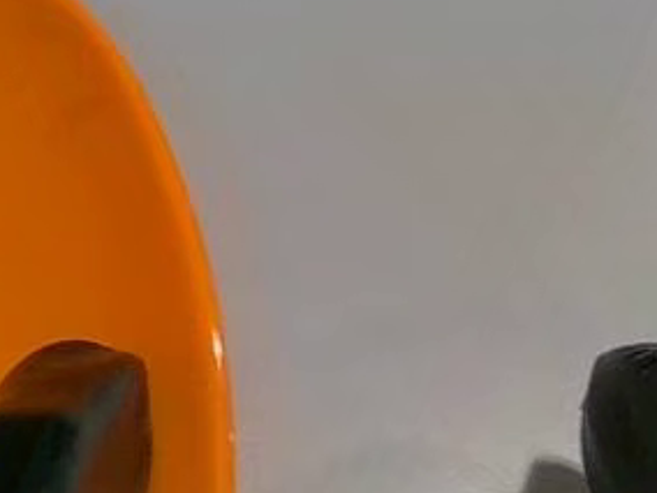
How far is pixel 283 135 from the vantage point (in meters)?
0.142

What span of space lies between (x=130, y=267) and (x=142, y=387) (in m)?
0.020

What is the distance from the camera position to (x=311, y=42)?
154 millimetres

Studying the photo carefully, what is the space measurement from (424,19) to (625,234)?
5.1 centimetres

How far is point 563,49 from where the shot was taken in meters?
0.149

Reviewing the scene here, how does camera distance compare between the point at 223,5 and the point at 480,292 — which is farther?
the point at 223,5

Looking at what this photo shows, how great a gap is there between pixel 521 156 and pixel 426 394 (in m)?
0.042

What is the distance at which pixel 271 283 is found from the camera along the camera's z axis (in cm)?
12.6

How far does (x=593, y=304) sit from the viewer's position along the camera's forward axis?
0.120 metres

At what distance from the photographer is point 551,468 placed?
10.6 centimetres

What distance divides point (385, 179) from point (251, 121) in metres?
0.024

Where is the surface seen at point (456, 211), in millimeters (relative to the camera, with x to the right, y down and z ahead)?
(18, -5, 131)

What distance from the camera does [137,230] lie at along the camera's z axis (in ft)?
0.368

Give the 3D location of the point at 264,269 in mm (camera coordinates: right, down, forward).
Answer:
(-9, 3, 128)

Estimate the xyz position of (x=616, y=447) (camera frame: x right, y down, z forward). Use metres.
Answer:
(0.028, 0.019, 0.089)

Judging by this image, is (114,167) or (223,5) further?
(223,5)

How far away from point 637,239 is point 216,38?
7.5 cm

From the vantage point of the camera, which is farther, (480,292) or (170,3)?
(170,3)

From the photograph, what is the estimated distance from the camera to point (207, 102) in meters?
0.148

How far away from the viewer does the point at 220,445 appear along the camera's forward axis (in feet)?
0.301

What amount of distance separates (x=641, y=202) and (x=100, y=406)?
82 mm
